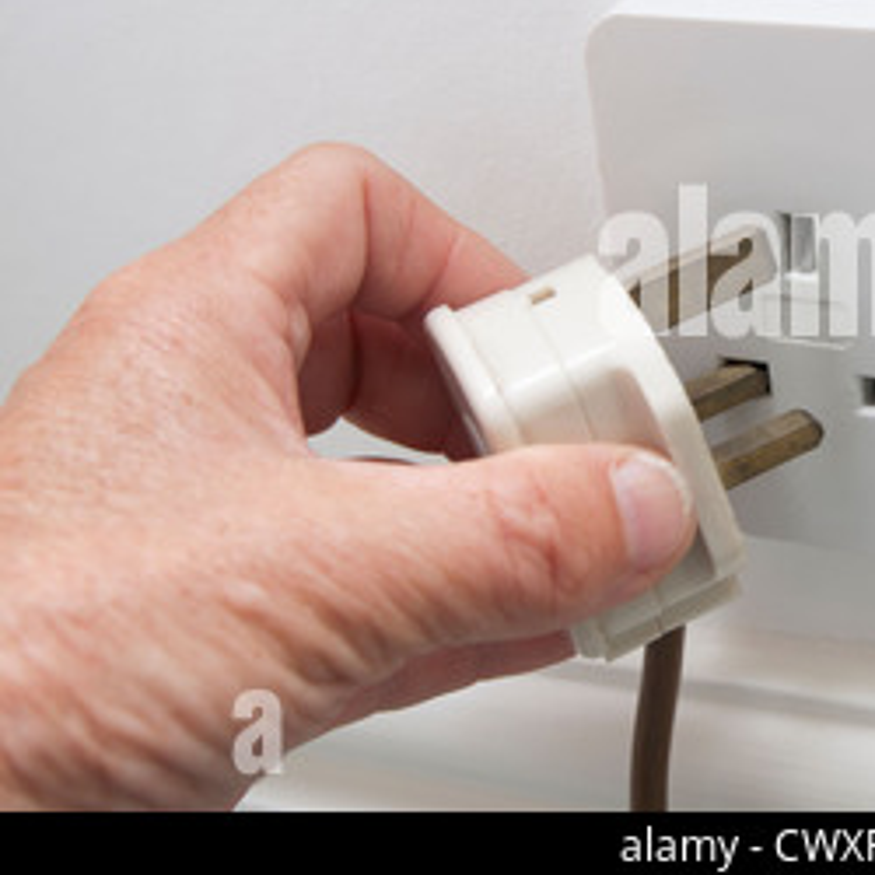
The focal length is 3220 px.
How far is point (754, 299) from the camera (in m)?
0.476
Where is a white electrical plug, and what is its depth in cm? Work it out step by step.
Location: (614, 397)
Edges: (530, 281), (733, 596)
Size in pixels = √((733 - 530)² + (596 - 281)²) = 375 px
Real size ≈ 5.2 cm
Distance = focal length × real size / size in pixels = 3220 × 5.2 / 375 = 44.7 cm
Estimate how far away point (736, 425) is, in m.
0.488
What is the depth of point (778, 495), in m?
0.491
